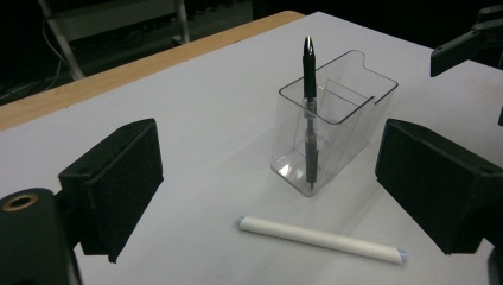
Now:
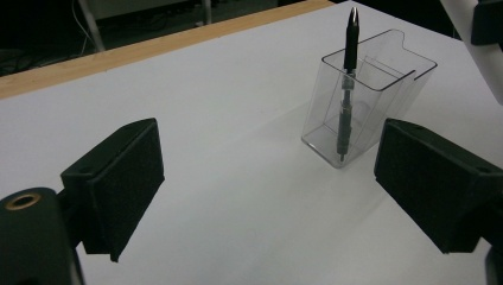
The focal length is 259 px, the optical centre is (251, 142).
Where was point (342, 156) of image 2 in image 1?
[311, 184]
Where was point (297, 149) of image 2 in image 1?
[267, 178]
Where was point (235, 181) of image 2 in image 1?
[203, 221]
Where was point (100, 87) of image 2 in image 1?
[60, 126]
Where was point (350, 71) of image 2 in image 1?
[311, 100]
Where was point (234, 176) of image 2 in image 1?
[201, 215]
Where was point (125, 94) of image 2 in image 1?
[87, 132]
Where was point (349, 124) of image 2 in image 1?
[315, 152]
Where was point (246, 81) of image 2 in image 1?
[214, 107]
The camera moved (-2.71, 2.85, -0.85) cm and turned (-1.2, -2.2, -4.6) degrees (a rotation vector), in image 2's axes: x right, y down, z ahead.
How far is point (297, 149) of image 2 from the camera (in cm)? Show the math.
In image 1: (267, 178)
Lens distortion: small
Corrected for the turn = (267, 178) rotated by (1.2, 2.2, 4.6) degrees = (274, 174)
Shift in y = 174 − 149 = 25 px
Pixels from centre = 174 − 142 = 32 px
Depth = (focal length × move down − pixels from centre × move ahead) ÷ shift = (259 × 2.85 − 32 × (-0.85)) ÷ 25 = (738.15 − (-27.2)) ÷ 25 = 765.35 ÷ 25 = 30.6 cm
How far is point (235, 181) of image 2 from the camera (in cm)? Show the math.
In image 1: (203, 221)
Lens distortion: small
Corrected for the turn = (203, 221) rotated by (1.2, 2.2, 4.6) degrees = (208, 211)
Shift in y = 211 − 181 = 30 px
Pixels from centre = 211 − 142 = 69 px
Depth = (focal length × move down − pixels from centre × move ahead) ÷ shift = (259 × 2.85 − 69 × (-0.85)) ÷ 30 = (738.15 − (-58.65)) ÷ 30 = 796.8 ÷ 30 = 26.6 cm
